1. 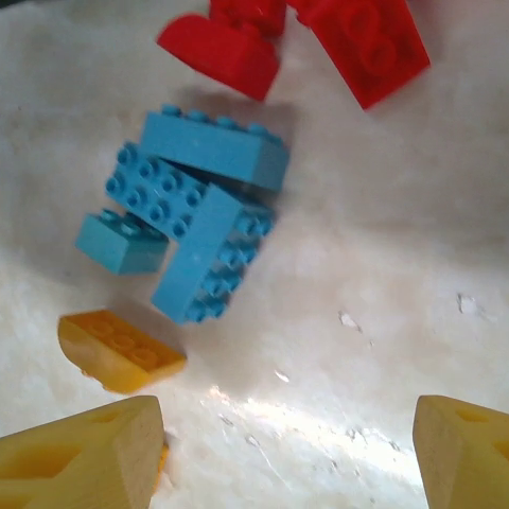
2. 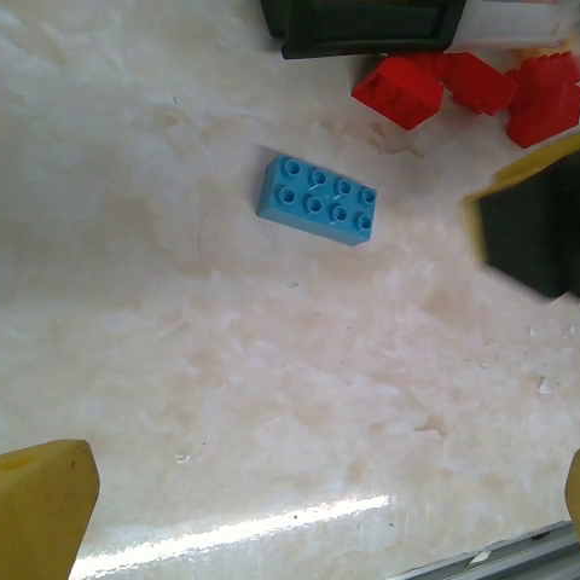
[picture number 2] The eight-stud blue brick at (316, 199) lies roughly 0.187 m from the fingertips.
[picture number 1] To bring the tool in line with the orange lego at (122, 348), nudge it left.
